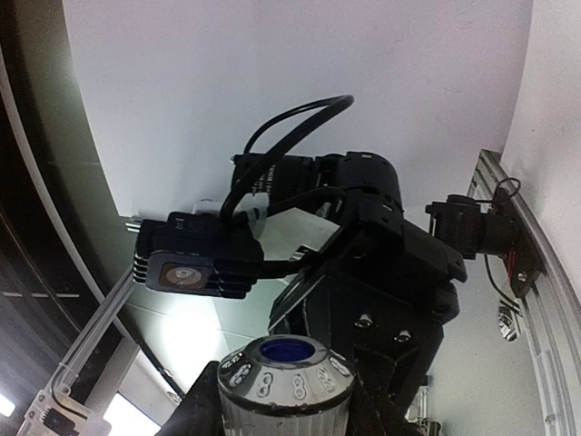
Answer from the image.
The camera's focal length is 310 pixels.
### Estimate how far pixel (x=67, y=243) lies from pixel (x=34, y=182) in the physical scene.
~47.0 cm.

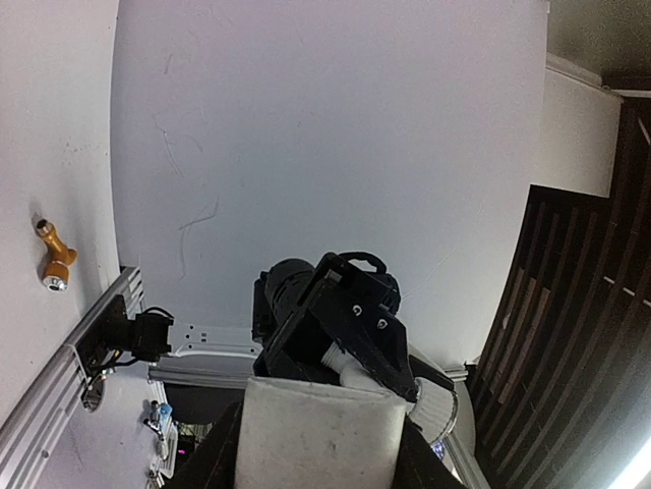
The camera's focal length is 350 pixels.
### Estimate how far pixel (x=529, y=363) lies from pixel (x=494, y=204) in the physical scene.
~182.7 cm.

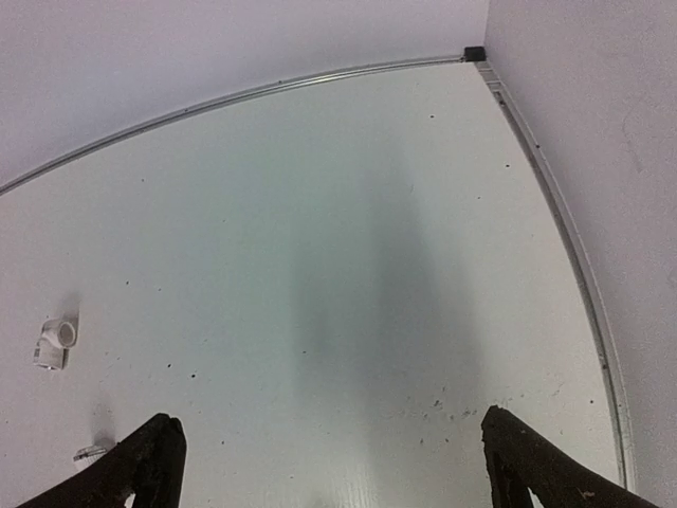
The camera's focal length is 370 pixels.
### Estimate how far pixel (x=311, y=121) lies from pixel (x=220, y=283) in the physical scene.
~22.1 cm.

